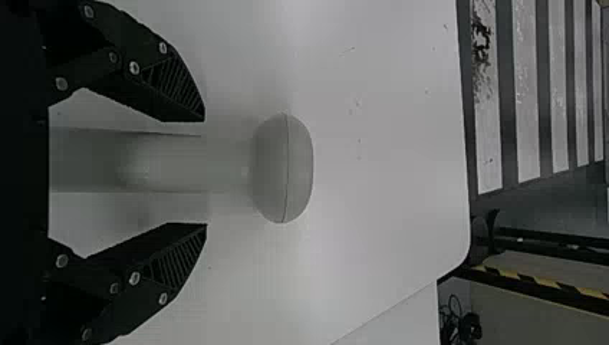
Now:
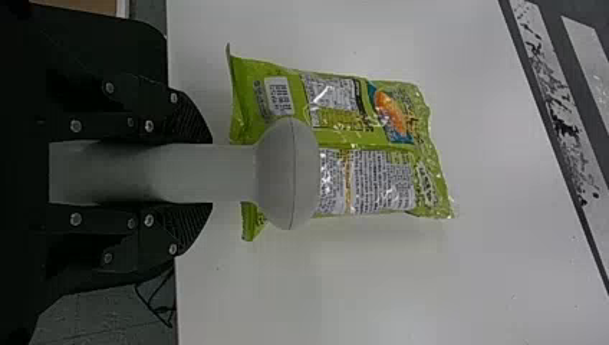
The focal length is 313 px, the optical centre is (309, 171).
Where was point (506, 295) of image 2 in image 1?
[344, 44]
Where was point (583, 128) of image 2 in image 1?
[495, 31]
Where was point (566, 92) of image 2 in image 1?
out of view
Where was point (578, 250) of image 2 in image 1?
[445, 42]
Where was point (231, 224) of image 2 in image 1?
out of view
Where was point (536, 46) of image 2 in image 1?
out of view
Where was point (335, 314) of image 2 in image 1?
out of view
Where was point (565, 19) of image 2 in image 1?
out of view
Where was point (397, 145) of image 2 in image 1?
out of view
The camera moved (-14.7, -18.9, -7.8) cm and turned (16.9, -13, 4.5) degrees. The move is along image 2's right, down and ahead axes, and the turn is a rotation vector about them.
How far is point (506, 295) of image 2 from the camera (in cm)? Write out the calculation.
Same point in image 1: (344, 44)
Lens distortion: small
Corrected for the turn = (344, 44) rotated by (-16.9, 13, -4.5) degrees = (408, 134)
Shift in y = 134 - 295 = -161 px
Pixels from centre = 134 - 171 = -37 px
Depth = (focal length × move down - pixels from centre × move ahead) / shift = (313 × (-18.9) - (-37) × (-7.8)) / (-161) = (-5915.7 - 288.6) / (-161) = -6204.3 / (-161) = 38.5 cm
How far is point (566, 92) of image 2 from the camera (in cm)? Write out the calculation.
Same point in image 1: out of view, so can't triangulate
Estimated depth ≈ 228.4 cm
